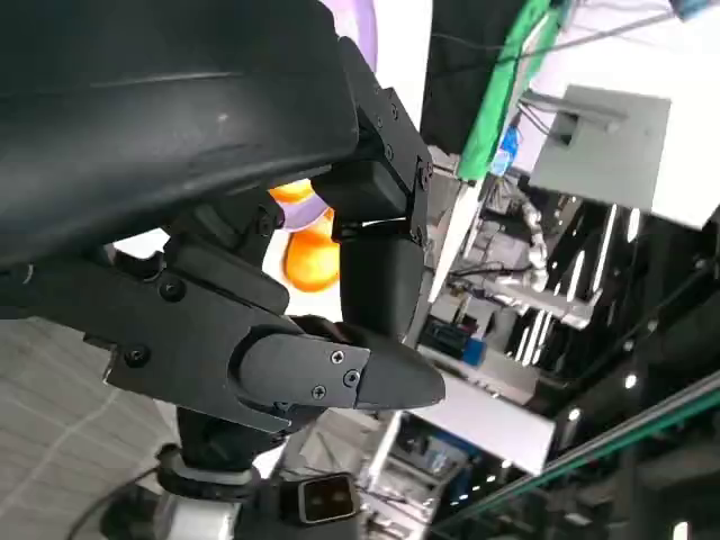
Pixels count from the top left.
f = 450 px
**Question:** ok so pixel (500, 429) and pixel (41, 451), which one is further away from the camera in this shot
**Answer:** Pixel (500, 429)

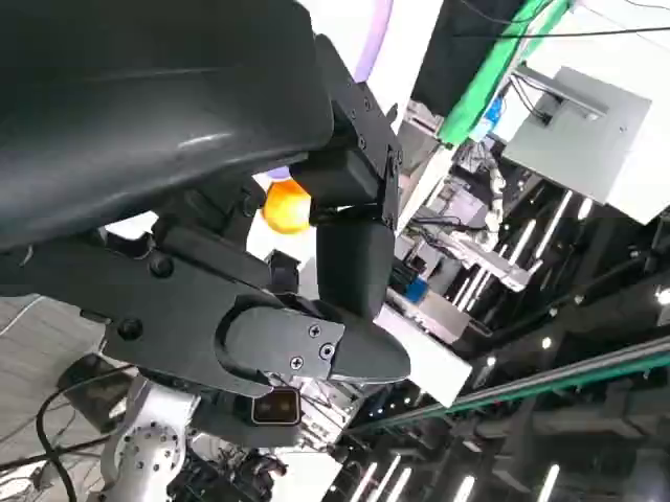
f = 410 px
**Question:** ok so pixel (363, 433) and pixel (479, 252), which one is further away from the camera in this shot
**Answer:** Pixel (363, 433)

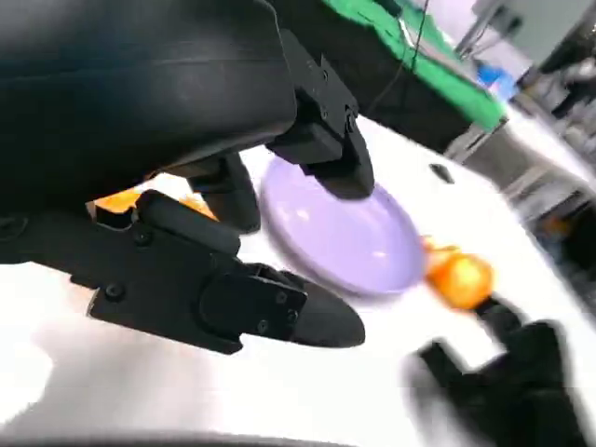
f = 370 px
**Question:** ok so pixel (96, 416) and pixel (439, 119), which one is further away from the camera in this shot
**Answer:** Pixel (439, 119)

